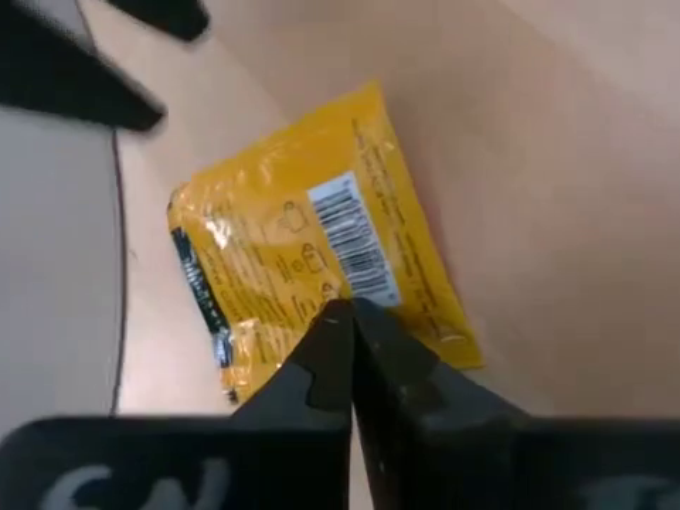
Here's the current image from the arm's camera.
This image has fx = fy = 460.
Which is at less depth: pixel column 434, row 288 or pixel column 36, row 363? Use a full sentence. Comparing how far pixel column 434, row 288 and pixel column 36, row 363 are from the camera, the nearer is pixel column 434, row 288.
Measure the yellow tea sachet near column 302, row 269 to pixel column 434, row 288, straight line. (Unit: inches) Use a full sentence. The yellow tea sachet near column 302, row 269 and pixel column 434, row 288 sit about 1.3 in from each other.
Please estimate how far pixel column 414, row 104 lies from pixel column 33, row 488. (Unit: inches) Use a full sentence. The distance of pixel column 414, row 104 from pixel column 33, row 488 is about 3.7 in.
Tell me the distance between the camera and the yellow tea sachet near column 302, row 269. (Unit: inches) Use a full sentence. Seen from the camera, the yellow tea sachet near column 302, row 269 lies at a depth of 4.4 in.
Looking at this photo, what's the depth of pixel column 414, row 104, in inches? Use a full sentence. Pixel column 414, row 104 is at a depth of 4.1 in.
I want the one farther from the camera, pixel column 33, row 488 or pixel column 119, row 44. Use a full sentence. From the camera's viewpoint, the farther of pixel column 33, row 488 and pixel column 119, row 44 is pixel column 119, row 44.
How far away from the viewer does pixel column 299, row 172 sit, in inches? Use a full sentence. As far as I can tell, pixel column 299, row 172 is 4.3 in from the camera.
Say the depth of pixel column 54, row 55. (Unit: inches) Use a full sentence. The distance between the camera and pixel column 54, row 55 comes out to 3.6 in.
